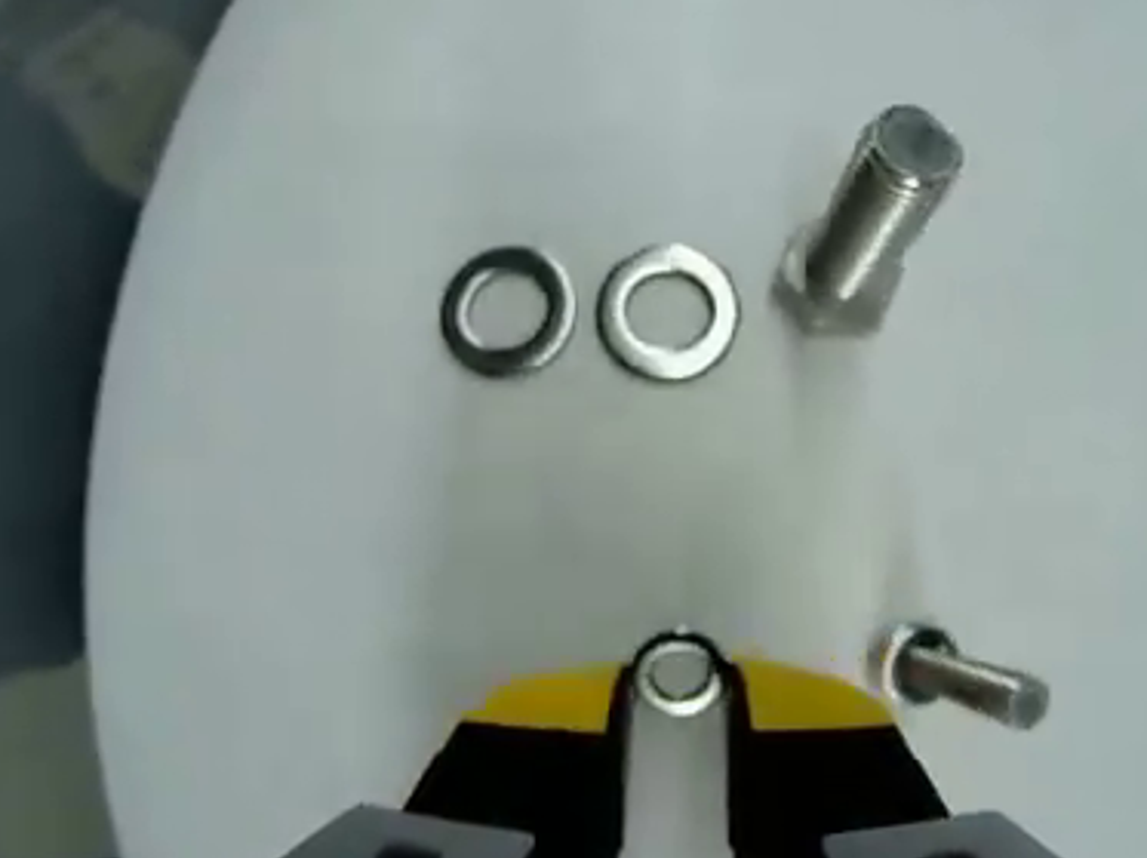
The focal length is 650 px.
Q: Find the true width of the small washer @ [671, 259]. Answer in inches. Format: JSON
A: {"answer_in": 1.4}
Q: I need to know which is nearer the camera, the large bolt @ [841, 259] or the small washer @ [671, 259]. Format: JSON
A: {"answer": "large bolt"}
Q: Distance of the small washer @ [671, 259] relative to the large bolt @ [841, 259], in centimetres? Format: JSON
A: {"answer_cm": 4.8}
